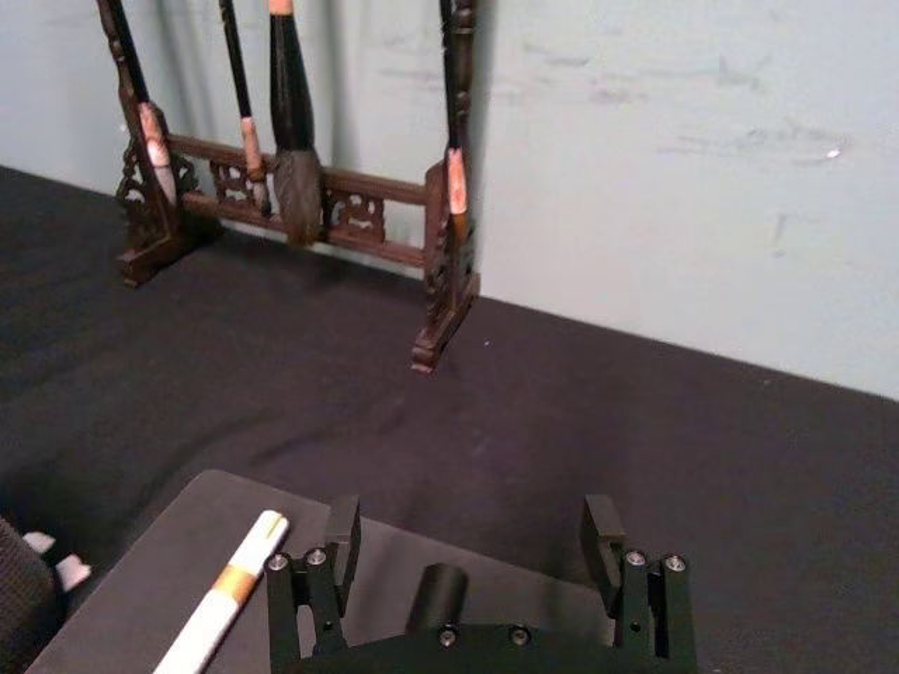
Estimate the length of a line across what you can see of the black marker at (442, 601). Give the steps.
Real size ≈ 2.0 cm
Endpoints: (416, 594), (462, 607)
Apparent size = √((462 − 416)² + (607 − 594)²) = 48 px
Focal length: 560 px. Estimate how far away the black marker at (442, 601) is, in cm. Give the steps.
Distance = focal length × real size ÷ apparent size = 560 × 2.0 ÷ 48 = 23.3 cm
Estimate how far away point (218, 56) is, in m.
0.416
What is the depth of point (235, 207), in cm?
41.0
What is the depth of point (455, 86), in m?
0.289
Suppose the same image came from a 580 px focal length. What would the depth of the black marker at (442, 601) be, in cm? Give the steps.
Distance = focal length × real size ÷ apparent size = 580 × 2.0 ÷ 48 = 24.2 cm
